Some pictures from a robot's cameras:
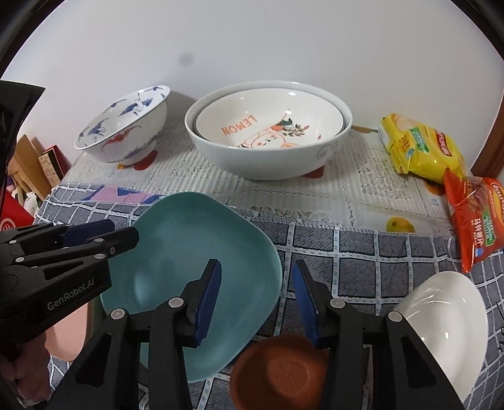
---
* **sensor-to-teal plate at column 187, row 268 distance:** 6.5 inches.
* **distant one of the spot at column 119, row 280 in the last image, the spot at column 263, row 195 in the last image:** The spot at column 263, row 195 in the last image.
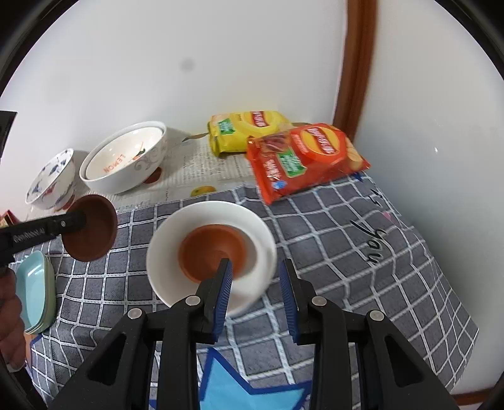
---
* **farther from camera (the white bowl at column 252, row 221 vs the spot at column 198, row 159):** The spot at column 198, row 159.
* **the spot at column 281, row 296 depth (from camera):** 7.4 inches.
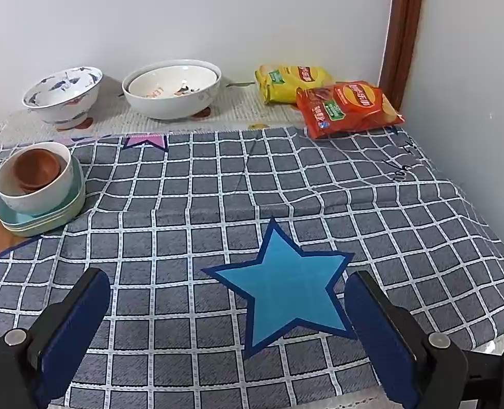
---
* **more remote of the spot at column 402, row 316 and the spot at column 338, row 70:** The spot at column 338, row 70.
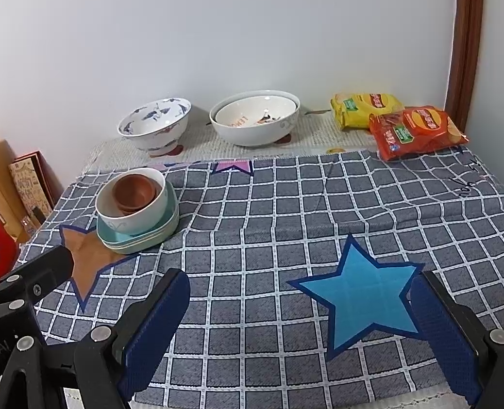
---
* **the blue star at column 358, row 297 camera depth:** 13.0 inches.
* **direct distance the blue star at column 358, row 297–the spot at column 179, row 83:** 24.8 inches.
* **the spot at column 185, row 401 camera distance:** 10.5 inches.
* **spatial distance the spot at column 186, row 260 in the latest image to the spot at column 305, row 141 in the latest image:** 13.9 inches.
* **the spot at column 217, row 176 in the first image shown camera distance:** 9.5 inches.
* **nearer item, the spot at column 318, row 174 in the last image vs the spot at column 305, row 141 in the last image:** The spot at column 318, row 174 in the last image.
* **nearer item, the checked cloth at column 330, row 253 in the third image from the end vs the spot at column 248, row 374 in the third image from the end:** The spot at column 248, row 374 in the third image from the end.
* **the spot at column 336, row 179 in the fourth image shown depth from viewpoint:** 19.7 inches.
